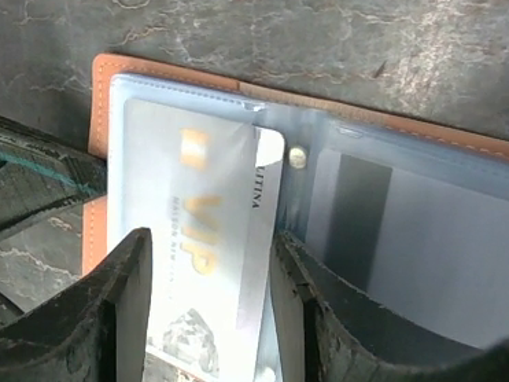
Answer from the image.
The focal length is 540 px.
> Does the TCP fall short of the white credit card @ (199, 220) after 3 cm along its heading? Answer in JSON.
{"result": false}
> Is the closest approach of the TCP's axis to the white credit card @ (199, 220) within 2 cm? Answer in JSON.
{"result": true}
